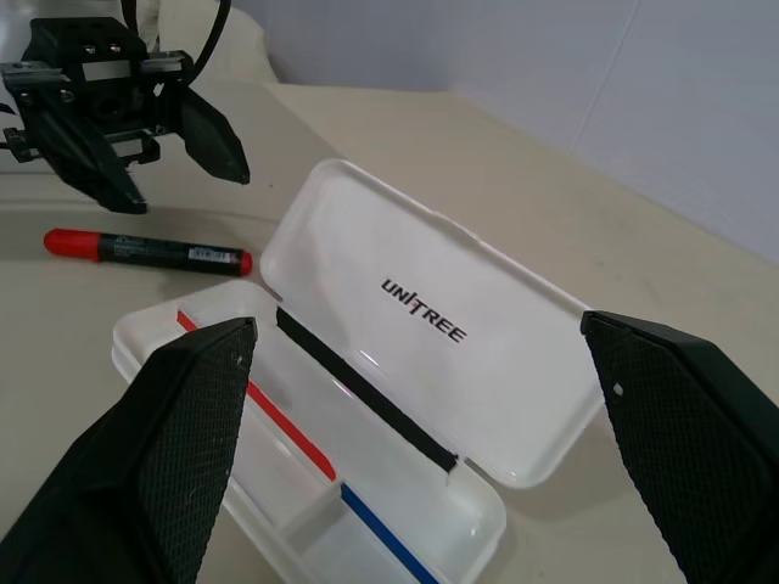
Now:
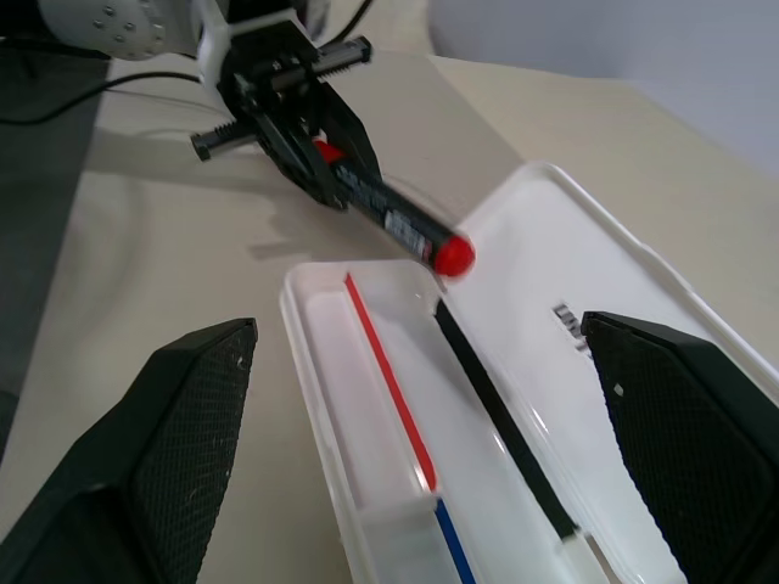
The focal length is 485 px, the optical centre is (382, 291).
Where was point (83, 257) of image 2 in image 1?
out of view
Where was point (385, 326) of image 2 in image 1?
hidden
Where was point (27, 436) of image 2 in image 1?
out of view
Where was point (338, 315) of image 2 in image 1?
hidden
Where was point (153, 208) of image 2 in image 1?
out of view
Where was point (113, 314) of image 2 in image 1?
out of view
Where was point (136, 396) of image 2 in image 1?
on the gripper
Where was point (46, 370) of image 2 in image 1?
out of view
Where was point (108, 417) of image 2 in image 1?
on the gripper
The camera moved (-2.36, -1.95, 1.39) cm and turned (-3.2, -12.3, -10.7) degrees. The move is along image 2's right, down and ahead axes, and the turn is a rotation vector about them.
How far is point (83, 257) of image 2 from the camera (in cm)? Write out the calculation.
In image 1: out of view, so can't triangulate
Depth ~ 28.2 cm
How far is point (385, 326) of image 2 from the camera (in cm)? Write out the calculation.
In image 1: hidden, so can't triangulate
Depth ~ 28.3 cm
